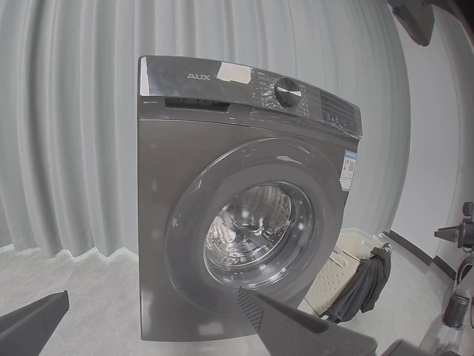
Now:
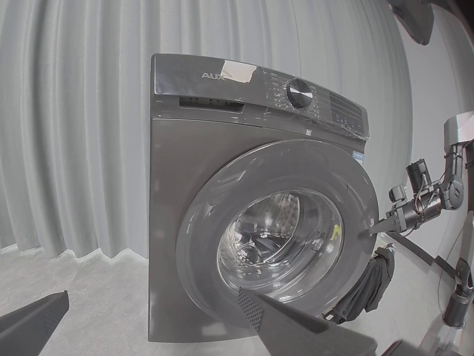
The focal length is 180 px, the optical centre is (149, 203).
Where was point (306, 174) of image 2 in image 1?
[295, 173]
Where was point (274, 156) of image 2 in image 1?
[261, 155]
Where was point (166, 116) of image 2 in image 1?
[153, 116]
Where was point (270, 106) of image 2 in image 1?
[257, 106]
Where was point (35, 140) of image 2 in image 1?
[31, 141]
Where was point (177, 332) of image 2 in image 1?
[169, 330]
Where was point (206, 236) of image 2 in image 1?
[193, 234]
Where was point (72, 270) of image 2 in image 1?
[68, 269]
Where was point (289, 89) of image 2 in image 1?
[276, 88]
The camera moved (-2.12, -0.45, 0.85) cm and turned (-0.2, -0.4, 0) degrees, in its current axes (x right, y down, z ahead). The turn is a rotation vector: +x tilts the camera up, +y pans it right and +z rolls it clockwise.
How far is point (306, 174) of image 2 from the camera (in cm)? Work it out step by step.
Match in image 1: (295, 173)
Lens distortion: too large to triangulate
Depth by eye ≈ 30.0 cm
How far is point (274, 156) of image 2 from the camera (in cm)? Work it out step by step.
Match in image 1: (261, 155)
Lens distortion: too large to triangulate
Depth by eye ≈ 29.0 cm
